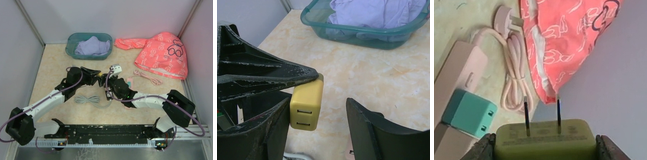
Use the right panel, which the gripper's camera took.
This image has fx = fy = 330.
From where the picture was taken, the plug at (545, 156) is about 12.6 cm away.
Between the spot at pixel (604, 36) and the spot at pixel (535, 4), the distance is 34.3 cm.
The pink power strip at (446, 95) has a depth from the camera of 36.4 cm.
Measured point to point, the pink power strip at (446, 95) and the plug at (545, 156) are 26.1 cm apart.
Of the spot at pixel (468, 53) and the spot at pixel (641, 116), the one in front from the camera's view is the spot at pixel (468, 53).
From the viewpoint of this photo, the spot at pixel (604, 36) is 83.7 cm away.
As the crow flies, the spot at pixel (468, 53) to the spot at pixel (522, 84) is 18.6 cm.
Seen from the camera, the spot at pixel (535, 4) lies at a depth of 53.8 cm.
